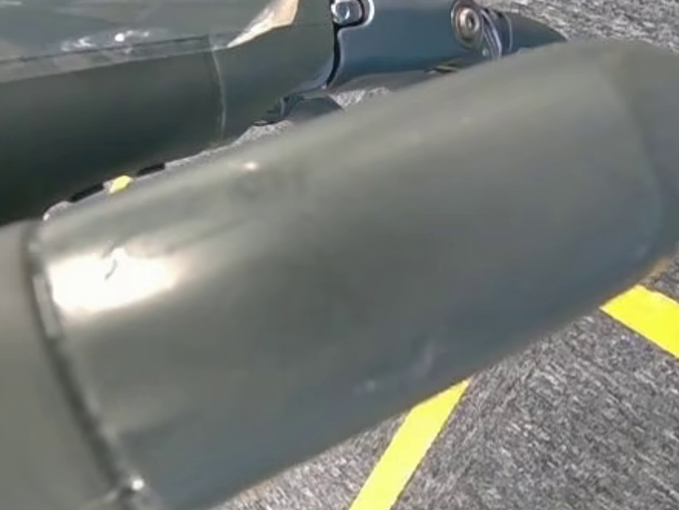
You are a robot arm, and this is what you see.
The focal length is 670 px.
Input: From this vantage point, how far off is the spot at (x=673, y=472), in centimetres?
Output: Close to 44.6 cm.
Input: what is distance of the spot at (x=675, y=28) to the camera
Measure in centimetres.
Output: It's about 50.9 cm away.
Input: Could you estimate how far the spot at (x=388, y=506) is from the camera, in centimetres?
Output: 59.6 cm or so.
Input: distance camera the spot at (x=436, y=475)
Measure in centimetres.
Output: That's 55.8 cm.
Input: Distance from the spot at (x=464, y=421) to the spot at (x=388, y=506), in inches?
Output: Estimated: 4.4 in.
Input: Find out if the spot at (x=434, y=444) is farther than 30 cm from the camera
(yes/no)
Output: yes
